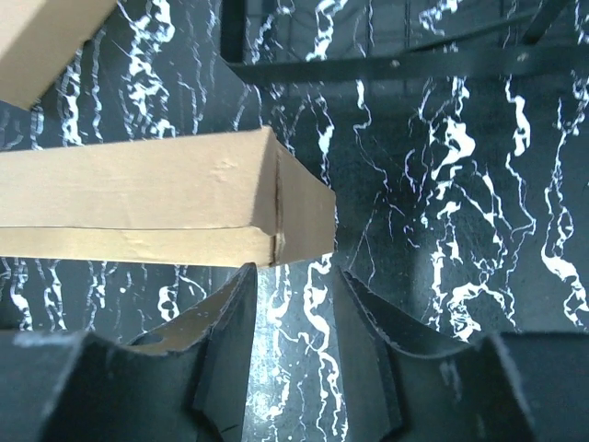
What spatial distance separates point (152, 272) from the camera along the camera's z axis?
1.347 feet

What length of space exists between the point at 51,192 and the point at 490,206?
0.333m

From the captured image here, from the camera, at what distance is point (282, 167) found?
18.6 centimetres

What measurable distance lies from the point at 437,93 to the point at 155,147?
0.876 ft

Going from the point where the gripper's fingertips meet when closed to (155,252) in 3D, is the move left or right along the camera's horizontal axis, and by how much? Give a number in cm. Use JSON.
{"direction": "left", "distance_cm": 7.6}

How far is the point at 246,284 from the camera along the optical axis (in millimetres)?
119

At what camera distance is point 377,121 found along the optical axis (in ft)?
1.152

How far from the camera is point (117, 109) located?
429mm

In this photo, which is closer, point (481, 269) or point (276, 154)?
point (276, 154)

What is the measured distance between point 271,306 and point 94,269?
228 millimetres

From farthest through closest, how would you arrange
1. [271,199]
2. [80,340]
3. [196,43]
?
[196,43]
[271,199]
[80,340]

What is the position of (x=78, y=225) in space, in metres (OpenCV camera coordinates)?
(-0.104, 0.000, 0.169)

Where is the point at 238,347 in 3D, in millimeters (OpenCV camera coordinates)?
(-17, 34, 100)

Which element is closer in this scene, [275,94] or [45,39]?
[275,94]

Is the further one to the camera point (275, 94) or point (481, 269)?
point (275, 94)

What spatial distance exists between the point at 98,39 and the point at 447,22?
1.321ft

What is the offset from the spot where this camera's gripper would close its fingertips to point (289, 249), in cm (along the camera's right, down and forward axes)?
(-0.3, -0.6, 5.4)

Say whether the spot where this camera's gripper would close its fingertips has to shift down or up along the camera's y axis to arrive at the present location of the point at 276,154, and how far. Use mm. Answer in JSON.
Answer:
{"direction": "up", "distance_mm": 54}

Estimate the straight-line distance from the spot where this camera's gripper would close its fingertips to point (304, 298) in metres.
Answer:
0.223

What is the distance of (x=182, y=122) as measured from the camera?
1.331 feet

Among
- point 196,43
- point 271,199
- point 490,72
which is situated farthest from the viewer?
point 196,43

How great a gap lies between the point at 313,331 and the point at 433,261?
0.445 ft

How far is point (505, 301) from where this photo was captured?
12.55 inches

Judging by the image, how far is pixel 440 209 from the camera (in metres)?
0.335

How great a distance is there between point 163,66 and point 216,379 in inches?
16.78

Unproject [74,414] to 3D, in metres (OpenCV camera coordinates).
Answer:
(-0.021, 0.018, 0.034)

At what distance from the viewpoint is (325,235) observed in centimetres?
31.1
